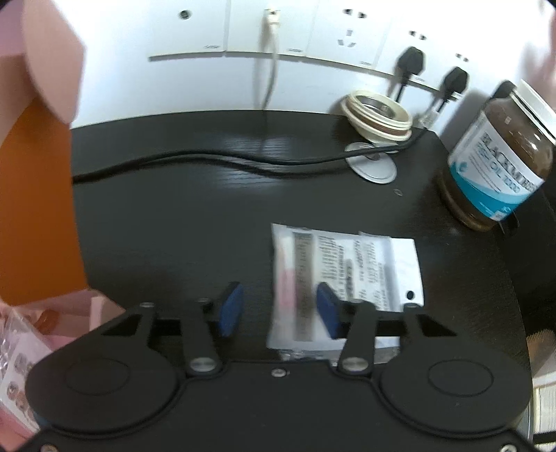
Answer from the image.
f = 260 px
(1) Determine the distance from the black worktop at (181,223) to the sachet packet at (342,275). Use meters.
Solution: 0.125 meters
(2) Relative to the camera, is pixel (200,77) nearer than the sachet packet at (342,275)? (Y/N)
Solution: N
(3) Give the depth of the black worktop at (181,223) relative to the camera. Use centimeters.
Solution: 18.9 centimeters
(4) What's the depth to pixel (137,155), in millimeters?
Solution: 218 millimeters
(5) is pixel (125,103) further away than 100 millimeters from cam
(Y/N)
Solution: Y
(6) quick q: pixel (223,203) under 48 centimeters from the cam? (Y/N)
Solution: Y
